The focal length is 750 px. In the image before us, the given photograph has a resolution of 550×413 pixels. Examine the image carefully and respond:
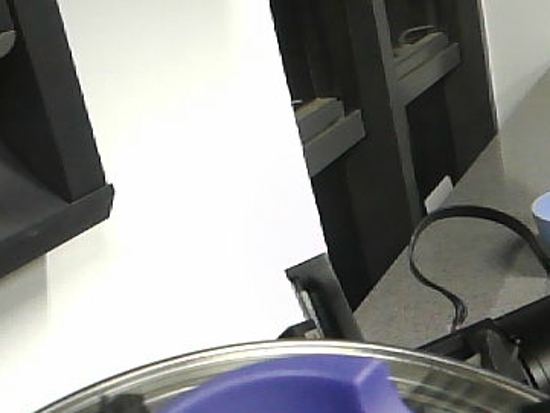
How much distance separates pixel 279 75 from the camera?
82.6 cm

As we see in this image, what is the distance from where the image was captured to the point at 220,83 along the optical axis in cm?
73.0

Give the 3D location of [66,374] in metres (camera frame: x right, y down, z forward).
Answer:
(-0.152, 0.123, 0.562)

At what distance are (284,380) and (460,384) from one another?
0.098 m

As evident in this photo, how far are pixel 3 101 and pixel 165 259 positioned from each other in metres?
0.228

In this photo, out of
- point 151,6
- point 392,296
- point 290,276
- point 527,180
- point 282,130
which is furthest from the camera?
point 527,180

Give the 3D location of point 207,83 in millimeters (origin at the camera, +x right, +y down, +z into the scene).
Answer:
(-62, -115, 714)

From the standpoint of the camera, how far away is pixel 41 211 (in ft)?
1.571

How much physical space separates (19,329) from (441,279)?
2.034 feet

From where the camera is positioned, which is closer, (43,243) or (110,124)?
(43,243)

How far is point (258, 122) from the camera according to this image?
2.587ft

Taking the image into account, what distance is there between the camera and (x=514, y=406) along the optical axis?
7.05 inches

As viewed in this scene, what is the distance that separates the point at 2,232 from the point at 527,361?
31.4cm

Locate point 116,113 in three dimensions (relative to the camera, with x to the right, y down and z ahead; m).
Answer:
(-0.125, -0.073, 0.615)

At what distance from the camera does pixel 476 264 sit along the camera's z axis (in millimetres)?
1026

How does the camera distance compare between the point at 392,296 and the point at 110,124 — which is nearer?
the point at 110,124

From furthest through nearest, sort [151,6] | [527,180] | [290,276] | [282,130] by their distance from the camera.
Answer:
[527,180] > [282,130] > [151,6] > [290,276]

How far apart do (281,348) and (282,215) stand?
0.635m

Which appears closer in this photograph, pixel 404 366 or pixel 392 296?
pixel 404 366

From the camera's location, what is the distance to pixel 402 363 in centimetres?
19.5

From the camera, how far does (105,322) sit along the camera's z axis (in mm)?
599

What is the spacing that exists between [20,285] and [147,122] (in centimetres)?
18.0

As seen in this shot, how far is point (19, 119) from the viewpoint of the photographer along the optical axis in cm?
47.7
